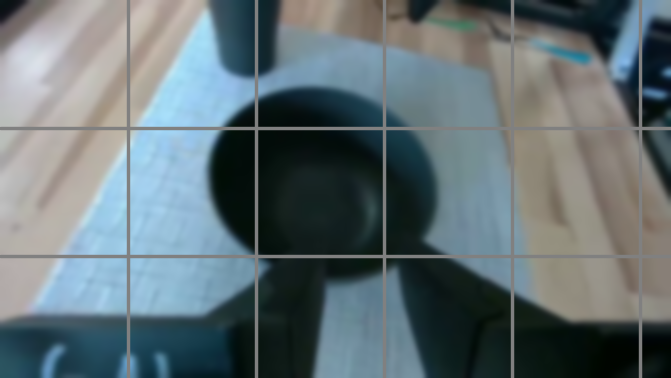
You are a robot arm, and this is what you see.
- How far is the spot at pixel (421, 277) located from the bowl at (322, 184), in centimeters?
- 21.2 cm.
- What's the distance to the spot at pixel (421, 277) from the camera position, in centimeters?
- 8.5 cm.
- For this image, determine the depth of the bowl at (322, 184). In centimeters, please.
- 29.2 cm.
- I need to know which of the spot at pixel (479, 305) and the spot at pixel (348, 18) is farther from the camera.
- The spot at pixel (348, 18).
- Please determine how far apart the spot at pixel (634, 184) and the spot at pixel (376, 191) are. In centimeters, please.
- 32.5 cm.
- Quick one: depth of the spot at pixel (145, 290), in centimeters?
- 24.0 cm.
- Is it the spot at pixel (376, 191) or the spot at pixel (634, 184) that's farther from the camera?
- The spot at pixel (634, 184).
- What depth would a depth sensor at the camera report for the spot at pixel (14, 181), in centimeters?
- 26.3 cm.
